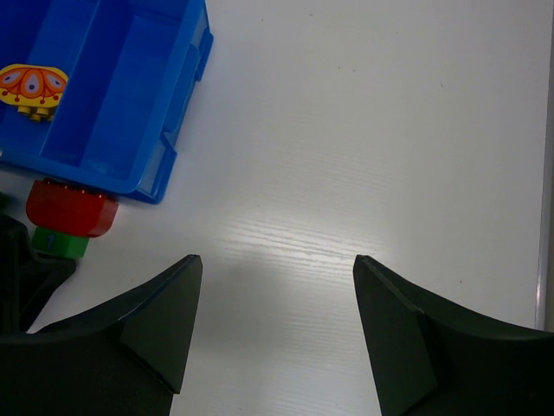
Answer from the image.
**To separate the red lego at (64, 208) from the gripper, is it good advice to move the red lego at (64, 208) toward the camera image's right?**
no

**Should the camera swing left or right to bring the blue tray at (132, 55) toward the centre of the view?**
left

